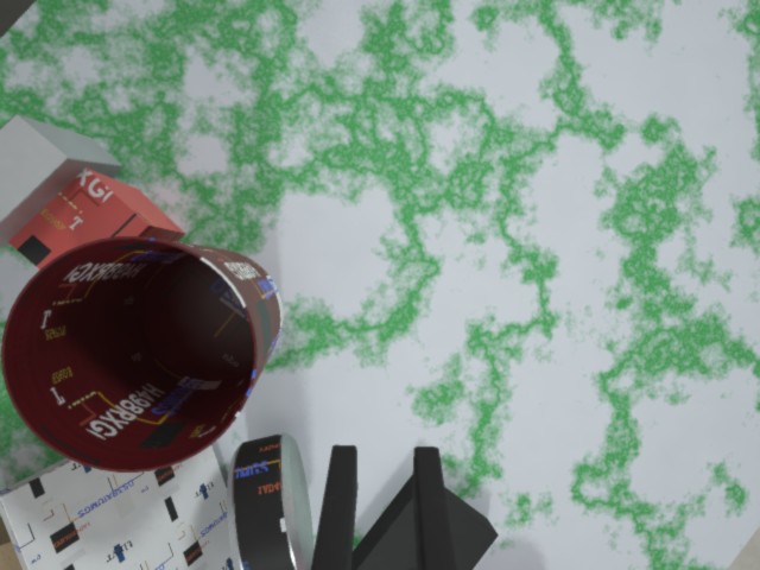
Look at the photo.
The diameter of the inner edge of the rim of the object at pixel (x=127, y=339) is 0.091 meters.
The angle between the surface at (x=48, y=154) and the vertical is 75°.
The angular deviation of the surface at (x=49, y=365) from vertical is 0°.
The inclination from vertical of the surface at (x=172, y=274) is 90°.
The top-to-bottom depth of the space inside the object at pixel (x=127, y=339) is 0.127 meters.
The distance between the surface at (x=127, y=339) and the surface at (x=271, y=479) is 0.122 meters.
